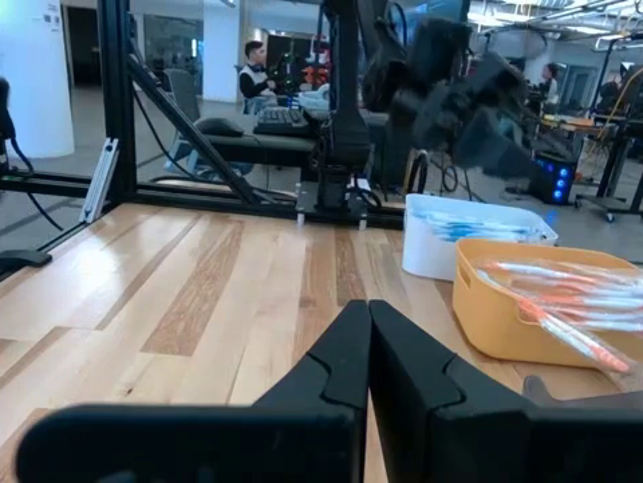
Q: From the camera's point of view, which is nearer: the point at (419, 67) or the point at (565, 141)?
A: The point at (419, 67)
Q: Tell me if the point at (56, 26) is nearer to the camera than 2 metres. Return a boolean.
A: False
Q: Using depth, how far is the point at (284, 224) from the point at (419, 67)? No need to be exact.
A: 0.3 metres
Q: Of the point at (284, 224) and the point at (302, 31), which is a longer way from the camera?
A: The point at (302, 31)
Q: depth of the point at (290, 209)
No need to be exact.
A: 0.8 metres
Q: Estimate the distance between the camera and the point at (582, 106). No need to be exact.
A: 4.0 metres
